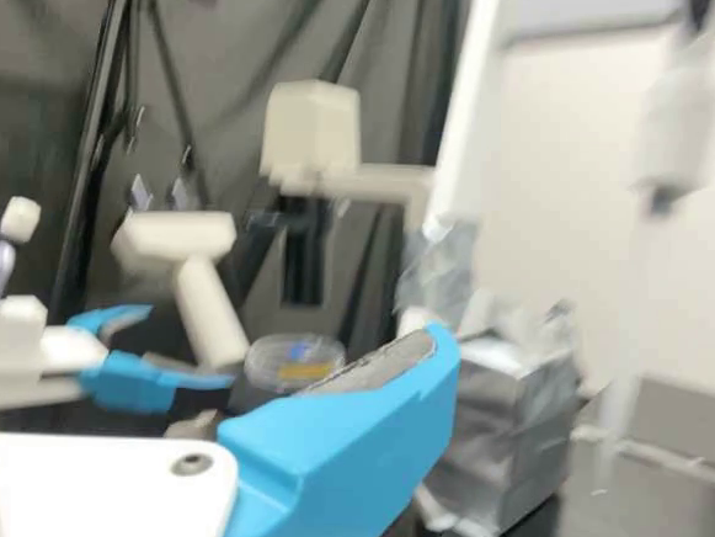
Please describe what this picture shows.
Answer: The picture shows a blurry close view of blue gripper fingers with grey pads, with white equipment, a clear round container, a foil-like silver box and dark drapes behind them.
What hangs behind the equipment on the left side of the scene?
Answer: Dark curtain-like drapes
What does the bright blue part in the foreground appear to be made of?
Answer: It appears to be made of plastic.
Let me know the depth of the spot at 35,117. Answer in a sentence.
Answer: The spot at 35,117 has a depth from the camera of 0.882 metres.
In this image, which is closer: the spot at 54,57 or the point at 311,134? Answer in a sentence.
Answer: Of the spot at 54,57 and the point at 311,134, the shallower in depth is the point at 311,134.
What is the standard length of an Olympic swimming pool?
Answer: An Olympic swimming pool is 50 metres long.
